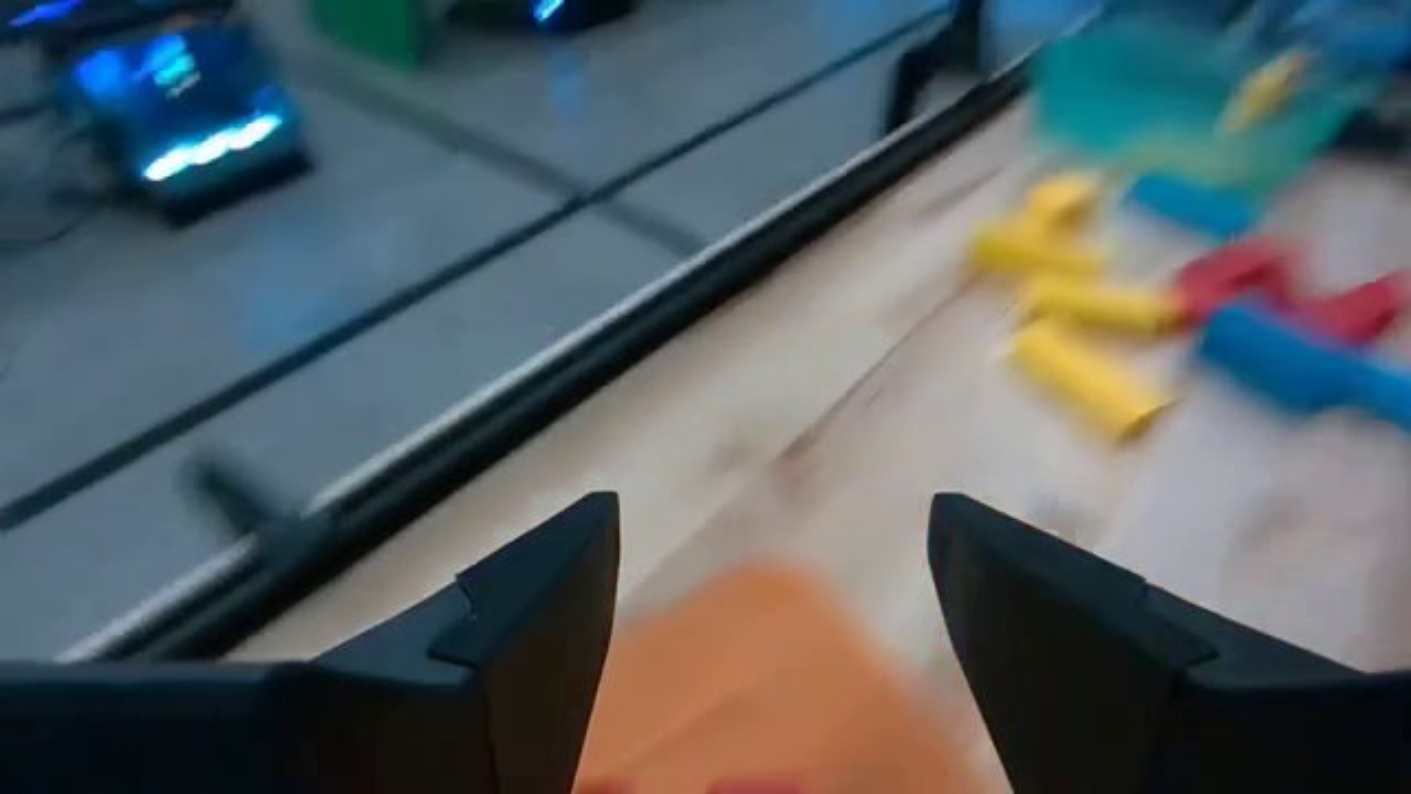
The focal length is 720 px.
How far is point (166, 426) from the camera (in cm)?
157.2
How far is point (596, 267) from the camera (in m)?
1.900
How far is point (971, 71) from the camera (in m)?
0.591
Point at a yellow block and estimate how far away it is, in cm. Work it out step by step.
Position in the image: (1110, 395)
Edges: (1016, 335), (1149, 421)
Apparent span = sqrt((1149 - 1016)**2 + (421 - 335)**2) = 158 px
Real span ~ 7.6 cm
Distance = focal length * real span / apparent span = 720 * 7.6 / 158 = 34.6 cm
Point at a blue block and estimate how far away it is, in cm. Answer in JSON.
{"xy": [1213, 210], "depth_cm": 46.5}
